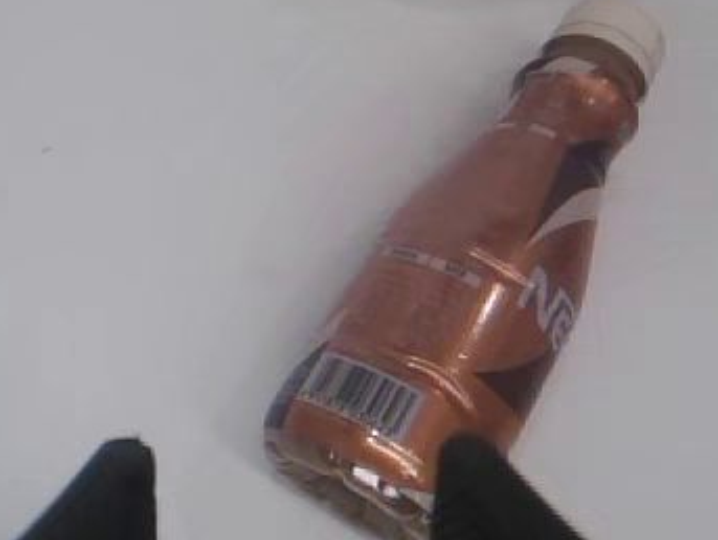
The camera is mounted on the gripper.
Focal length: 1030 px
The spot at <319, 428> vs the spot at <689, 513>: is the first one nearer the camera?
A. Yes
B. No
A
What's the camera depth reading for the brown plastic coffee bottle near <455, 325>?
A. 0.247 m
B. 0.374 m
A
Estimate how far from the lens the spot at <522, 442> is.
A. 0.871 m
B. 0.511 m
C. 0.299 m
C
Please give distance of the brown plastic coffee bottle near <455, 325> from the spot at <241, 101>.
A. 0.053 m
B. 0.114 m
B
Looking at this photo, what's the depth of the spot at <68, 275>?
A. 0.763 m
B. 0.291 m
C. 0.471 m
B
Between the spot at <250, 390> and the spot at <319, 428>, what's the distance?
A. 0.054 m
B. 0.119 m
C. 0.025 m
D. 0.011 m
A
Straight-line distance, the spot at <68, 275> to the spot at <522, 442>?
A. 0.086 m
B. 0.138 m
B
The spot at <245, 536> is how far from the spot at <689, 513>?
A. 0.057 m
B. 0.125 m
B
